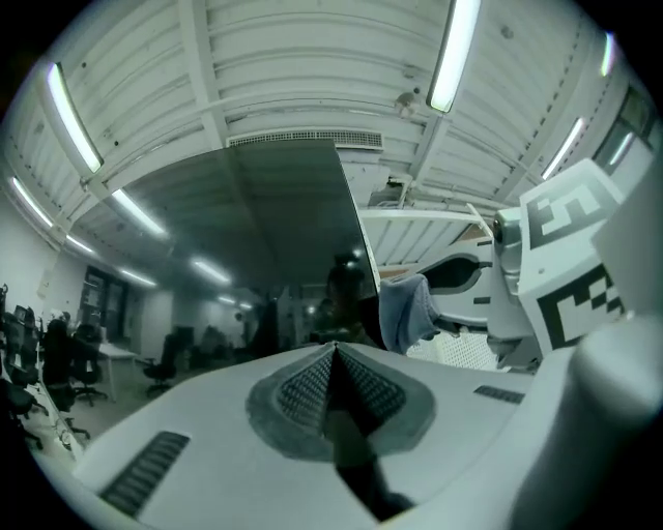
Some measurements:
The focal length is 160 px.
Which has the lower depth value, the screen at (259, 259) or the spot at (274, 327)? spot at (274, 327)
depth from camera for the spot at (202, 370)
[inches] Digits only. 5
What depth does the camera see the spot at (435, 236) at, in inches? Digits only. 39
